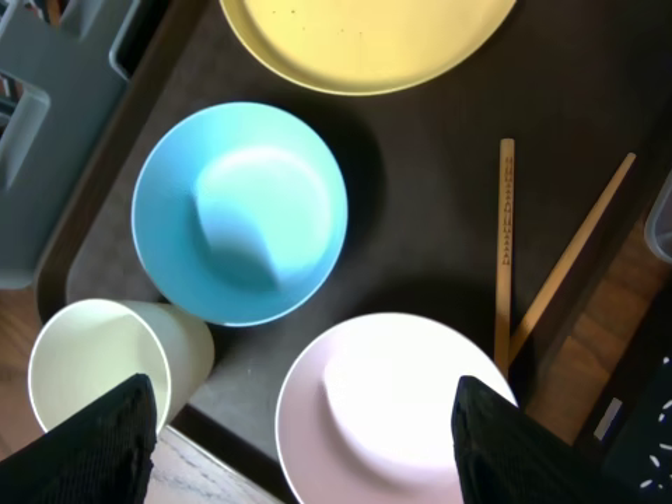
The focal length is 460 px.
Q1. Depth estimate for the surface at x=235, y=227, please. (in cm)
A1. 28.3cm

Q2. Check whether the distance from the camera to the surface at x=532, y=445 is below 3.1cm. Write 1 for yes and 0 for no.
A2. 0

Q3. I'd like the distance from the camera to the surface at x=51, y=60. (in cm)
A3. 23.0cm

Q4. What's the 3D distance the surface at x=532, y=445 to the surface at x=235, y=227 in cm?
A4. 23.6cm

